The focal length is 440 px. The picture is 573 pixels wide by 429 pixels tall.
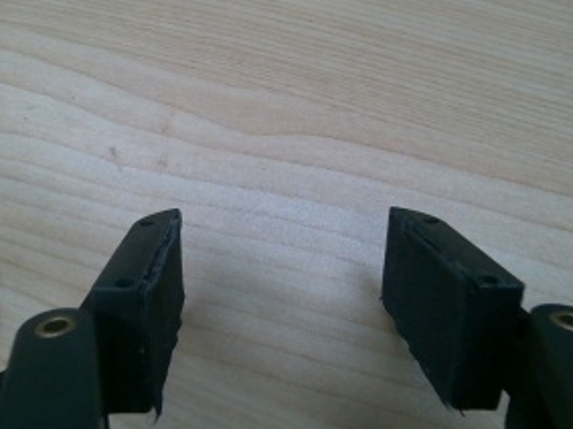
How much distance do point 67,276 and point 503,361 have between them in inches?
4.03

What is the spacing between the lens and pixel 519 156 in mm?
138

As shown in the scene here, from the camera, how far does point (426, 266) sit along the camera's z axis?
0.268 ft

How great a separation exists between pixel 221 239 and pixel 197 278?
13 millimetres

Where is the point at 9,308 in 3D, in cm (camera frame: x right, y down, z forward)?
(-7.3, 2.5, 10.9)

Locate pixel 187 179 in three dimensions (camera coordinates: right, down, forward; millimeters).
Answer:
(-30, -11, 129)

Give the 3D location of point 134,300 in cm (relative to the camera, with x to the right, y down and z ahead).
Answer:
(-2.3, 1.3, 6.5)

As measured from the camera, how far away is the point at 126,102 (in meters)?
0.141

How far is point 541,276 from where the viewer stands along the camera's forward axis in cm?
12.2

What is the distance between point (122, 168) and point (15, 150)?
3.6 centimetres

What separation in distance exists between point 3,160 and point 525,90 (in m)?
0.169

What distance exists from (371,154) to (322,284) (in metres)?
0.044

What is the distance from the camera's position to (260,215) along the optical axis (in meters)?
0.125

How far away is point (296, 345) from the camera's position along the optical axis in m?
0.110

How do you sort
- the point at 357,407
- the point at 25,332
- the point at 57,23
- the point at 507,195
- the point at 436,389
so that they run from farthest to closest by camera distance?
the point at 57,23 > the point at 507,195 > the point at 357,407 > the point at 436,389 > the point at 25,332

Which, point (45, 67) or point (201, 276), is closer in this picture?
point (201, 276)

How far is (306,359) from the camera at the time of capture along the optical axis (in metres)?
0.109

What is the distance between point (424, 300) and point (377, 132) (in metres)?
0.071

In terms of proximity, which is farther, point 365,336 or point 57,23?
point 57,23

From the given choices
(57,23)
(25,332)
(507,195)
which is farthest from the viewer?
(57,23)

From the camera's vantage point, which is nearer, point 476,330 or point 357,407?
point 476,330

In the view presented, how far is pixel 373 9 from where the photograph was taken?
0.539 ft

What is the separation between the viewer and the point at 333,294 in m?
0.116
